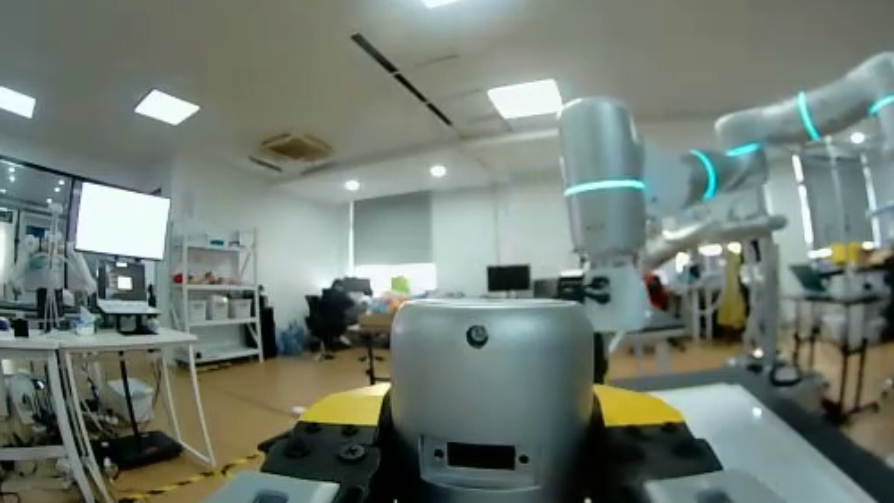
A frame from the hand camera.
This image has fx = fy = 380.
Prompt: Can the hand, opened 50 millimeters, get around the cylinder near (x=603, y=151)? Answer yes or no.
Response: no

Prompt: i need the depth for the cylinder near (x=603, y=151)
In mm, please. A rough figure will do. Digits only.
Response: 425

